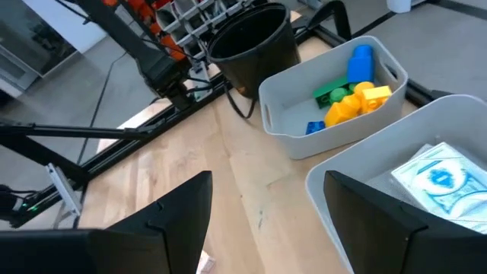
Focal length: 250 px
Is the statement 'the blue block at (x=361, y=62) is to the right of the gripper, as the camera sees it' true or false? True.
To centre the green block at (x=322, y=92) in a zoomed-in view, which direction should the image itself be dragged, left or right? Left.
